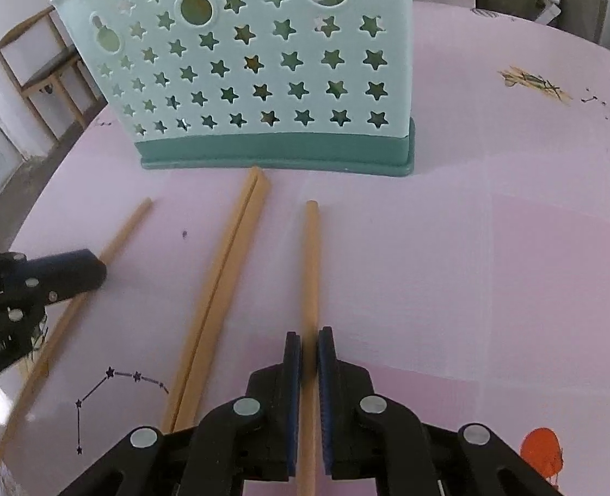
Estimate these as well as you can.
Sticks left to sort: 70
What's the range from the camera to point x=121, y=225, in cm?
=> Roughly 19.0 centimeters
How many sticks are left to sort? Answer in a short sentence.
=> There are 70 sticks left to sort.
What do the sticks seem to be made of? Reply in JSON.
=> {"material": "wood"}
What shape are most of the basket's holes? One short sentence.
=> Most of the holes are star-shaped.
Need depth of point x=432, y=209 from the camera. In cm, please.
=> Roughly 15.7 centimeters
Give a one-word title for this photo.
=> Gripping
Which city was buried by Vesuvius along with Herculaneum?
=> Pompeii
